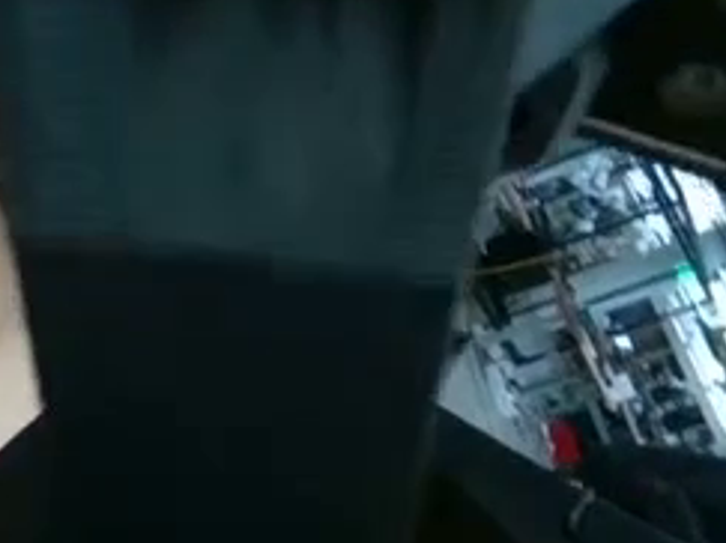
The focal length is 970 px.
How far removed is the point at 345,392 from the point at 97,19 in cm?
2.1

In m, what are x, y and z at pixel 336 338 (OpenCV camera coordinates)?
(-0.001, 0.003, 0.046)

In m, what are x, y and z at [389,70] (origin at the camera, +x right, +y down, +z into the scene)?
(0.001, -0.009, 0.044)

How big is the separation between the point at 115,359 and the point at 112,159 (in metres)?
0.010

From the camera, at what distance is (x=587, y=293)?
5.153 meters

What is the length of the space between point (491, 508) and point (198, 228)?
0.043m

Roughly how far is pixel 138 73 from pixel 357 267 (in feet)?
0.043

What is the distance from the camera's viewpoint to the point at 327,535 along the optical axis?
0.053 meters

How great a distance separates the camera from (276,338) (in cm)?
4.6

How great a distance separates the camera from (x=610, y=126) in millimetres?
155

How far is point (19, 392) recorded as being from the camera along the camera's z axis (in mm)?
371

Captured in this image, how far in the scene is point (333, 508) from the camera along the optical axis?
5.2 centimetres

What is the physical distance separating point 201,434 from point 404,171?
0.017 m

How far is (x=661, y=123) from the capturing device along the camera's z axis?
5.99 inches

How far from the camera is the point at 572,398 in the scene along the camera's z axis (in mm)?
5074

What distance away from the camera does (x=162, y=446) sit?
48 mm

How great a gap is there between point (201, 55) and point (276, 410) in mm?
18

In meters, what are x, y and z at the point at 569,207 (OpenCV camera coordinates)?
(1.031, -0.338, 5.444)
